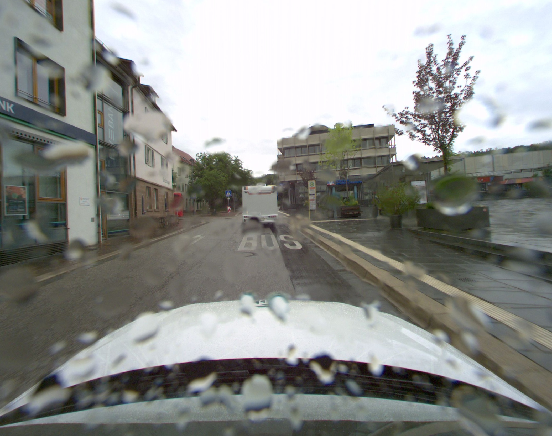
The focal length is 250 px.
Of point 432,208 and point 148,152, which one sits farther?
point 148,152

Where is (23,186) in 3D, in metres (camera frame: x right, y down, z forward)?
(-7.97, -0.98, 7.53)

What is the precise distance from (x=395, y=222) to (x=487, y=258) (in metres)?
4.48

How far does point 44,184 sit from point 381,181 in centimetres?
1896

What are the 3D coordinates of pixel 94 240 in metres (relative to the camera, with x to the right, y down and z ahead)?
(-7.43, 0.92, 10.04)

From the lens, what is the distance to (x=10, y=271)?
6016 mm

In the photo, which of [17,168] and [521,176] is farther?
[521,176]

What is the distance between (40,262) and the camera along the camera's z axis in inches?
270

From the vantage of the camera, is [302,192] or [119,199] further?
[302,192]

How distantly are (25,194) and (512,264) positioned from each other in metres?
12.7

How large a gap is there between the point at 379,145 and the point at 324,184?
17.3 meters

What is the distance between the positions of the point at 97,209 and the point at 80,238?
1381mm

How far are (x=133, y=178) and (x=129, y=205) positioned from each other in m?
1.57

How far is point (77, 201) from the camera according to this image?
363 inches

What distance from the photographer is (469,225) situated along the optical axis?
343 inches

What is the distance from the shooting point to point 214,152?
48.8m

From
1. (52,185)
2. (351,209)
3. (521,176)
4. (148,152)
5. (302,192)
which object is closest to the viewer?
(52,185)

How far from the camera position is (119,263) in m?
6.71

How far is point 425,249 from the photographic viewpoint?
708 cm

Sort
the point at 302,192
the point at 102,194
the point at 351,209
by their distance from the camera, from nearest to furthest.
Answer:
the point at 102,194, the point at 351,209, the point at 302,192

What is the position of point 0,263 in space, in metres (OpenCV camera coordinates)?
(-7.45, 1.21, 6.54)

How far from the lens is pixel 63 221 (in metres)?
8.69

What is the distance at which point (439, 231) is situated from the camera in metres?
9.04
